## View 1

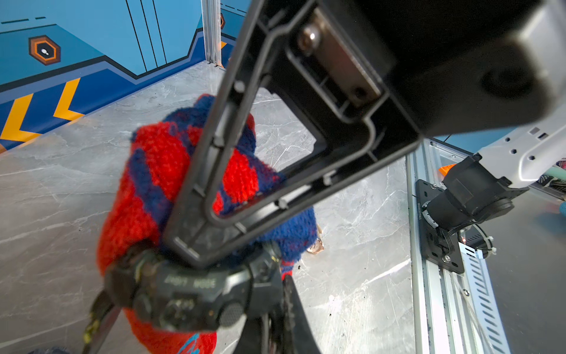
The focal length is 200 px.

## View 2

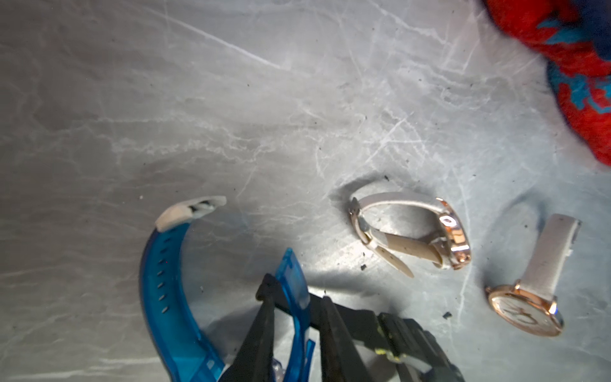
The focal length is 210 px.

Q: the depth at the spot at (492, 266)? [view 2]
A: 14.0 cm
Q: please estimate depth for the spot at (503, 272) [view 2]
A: 14.2 cm
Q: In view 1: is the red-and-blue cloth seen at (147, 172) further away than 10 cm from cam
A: no
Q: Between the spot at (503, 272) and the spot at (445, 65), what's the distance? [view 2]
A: 13.1 cm
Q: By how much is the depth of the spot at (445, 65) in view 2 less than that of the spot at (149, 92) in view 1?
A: 40.6 cm
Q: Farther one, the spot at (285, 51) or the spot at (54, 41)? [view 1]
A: the spot at (54, 41)
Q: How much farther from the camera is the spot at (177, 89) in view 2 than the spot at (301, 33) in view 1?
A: 4.4 cm
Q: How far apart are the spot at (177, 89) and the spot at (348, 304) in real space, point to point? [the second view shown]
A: 14.1 cm
